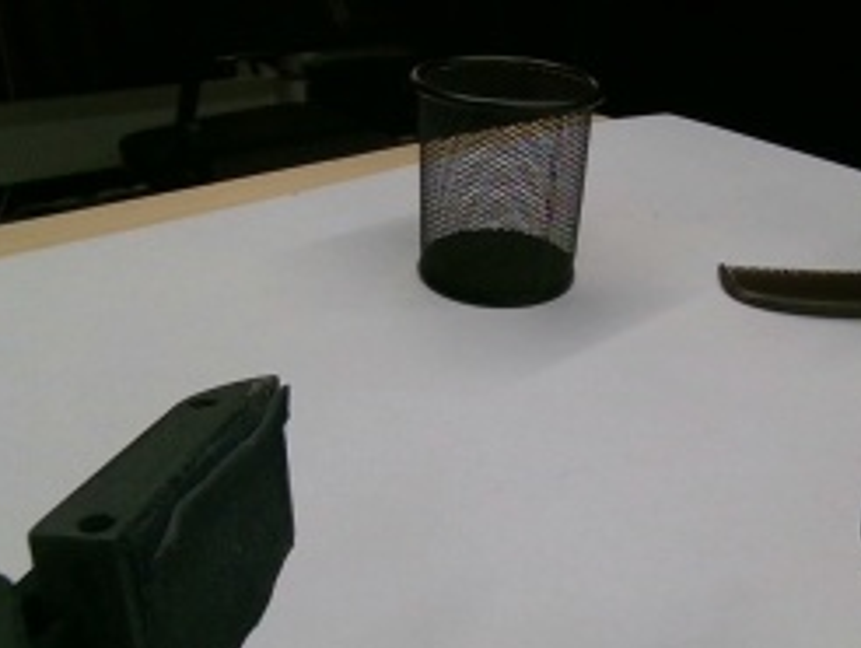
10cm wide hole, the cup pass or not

Yep.

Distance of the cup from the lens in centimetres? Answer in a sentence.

Seen from the camera, the cup lies at a depth of 31.7cm.

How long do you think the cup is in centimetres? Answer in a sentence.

At full length, the cup measures close to 12.8cm.

